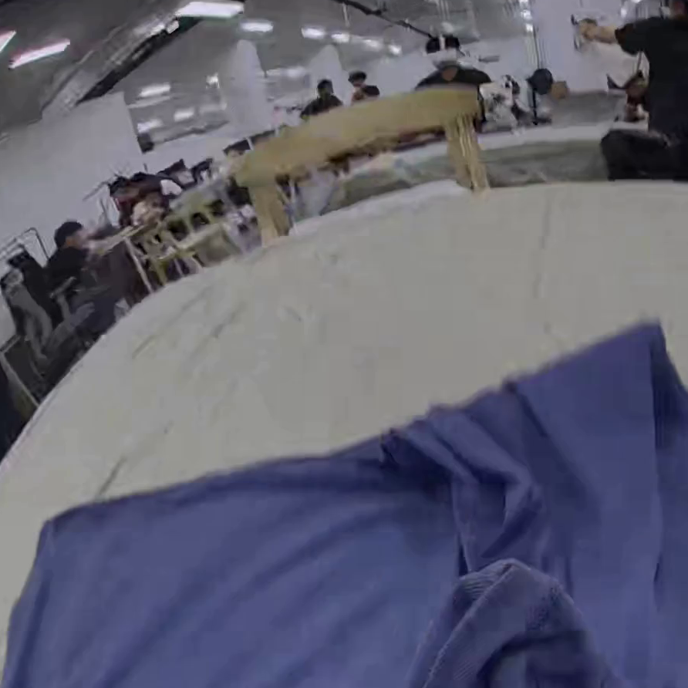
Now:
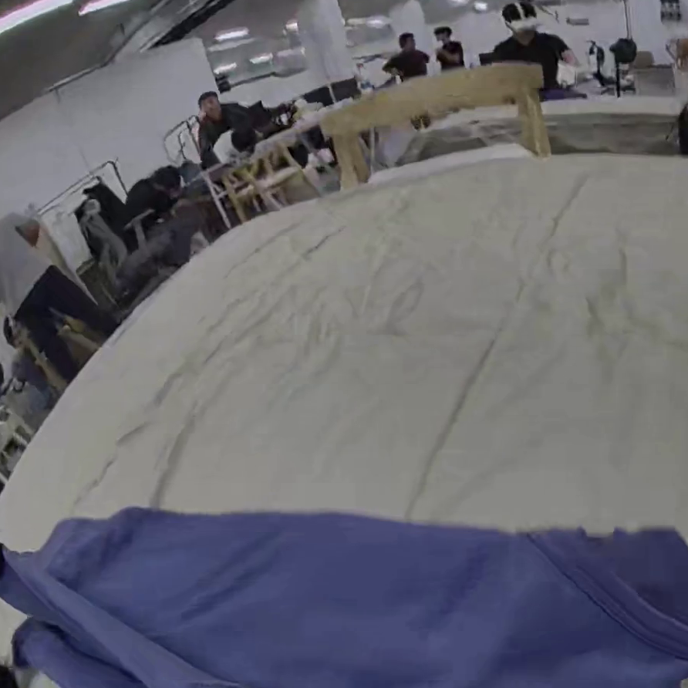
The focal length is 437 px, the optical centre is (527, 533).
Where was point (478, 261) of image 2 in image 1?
[444, 334]
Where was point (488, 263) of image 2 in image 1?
[459, 337]
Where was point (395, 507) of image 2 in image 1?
out of view
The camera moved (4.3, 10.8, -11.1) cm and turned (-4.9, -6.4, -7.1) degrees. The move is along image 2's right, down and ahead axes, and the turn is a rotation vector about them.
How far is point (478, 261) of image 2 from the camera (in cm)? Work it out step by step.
Same point in image 1: (444, 334)
Lens distortion: too large to triangulate
Depth ≈ 39.9 cm
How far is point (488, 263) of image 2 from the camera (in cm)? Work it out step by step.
Same point in image 1: (459, 337)
Lens distortion: too large to triangulate
Depth ≈ 39.2 cm
